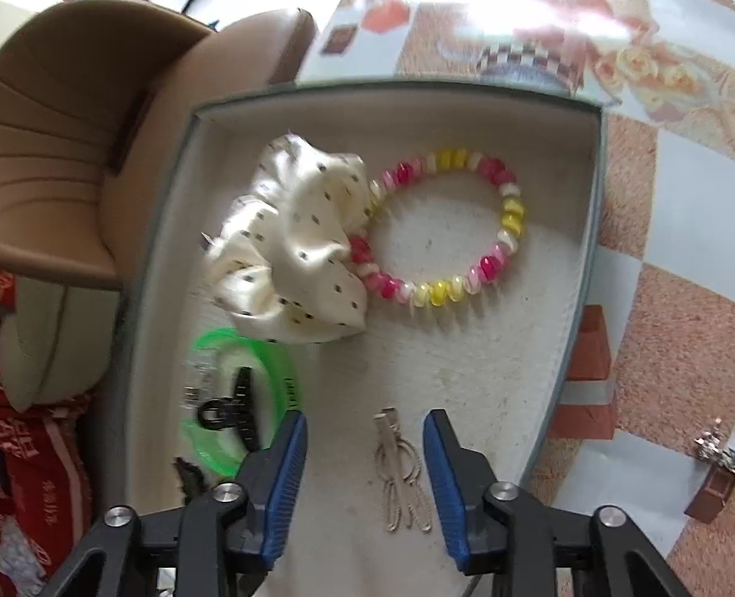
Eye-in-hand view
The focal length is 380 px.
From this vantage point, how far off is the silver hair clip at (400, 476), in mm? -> 144 mm.
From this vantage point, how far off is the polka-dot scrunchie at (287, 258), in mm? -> 114 mm.
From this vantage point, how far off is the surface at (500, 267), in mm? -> 132 mm.
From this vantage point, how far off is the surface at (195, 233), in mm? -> 210 mm.
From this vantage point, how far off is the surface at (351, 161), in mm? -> 132 mm.
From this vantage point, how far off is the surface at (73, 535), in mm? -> 1084 mm.
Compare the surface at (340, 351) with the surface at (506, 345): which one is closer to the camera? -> The surface at (506, 345).
